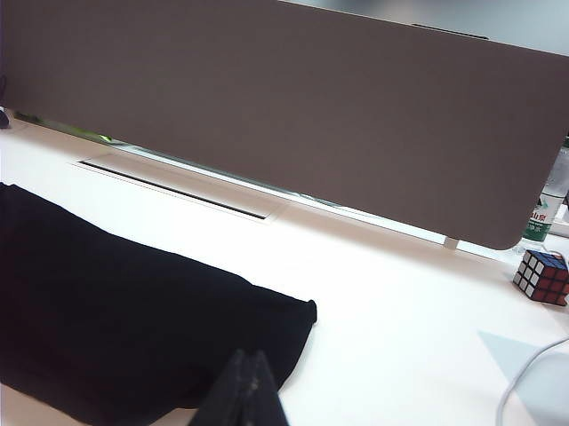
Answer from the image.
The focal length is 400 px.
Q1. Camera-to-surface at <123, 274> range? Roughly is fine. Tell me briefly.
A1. Around 43 cm.

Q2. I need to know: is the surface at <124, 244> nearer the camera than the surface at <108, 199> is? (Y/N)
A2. Y.

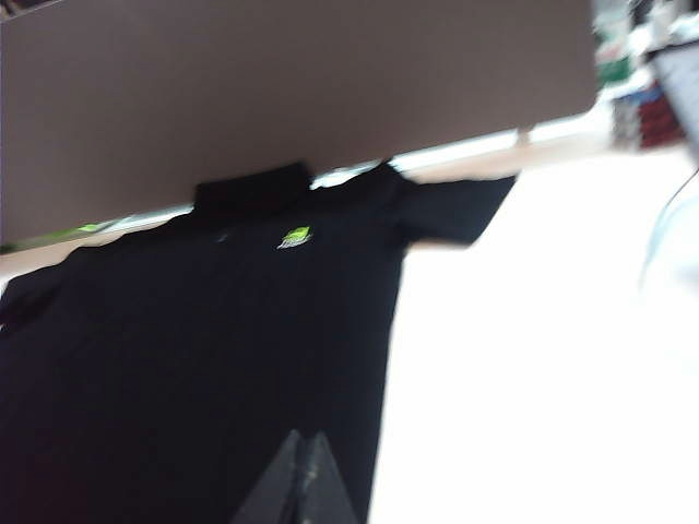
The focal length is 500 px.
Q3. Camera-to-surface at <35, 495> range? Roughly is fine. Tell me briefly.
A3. Around 33 cm.

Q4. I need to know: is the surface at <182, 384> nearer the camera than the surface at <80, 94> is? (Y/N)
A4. Y.

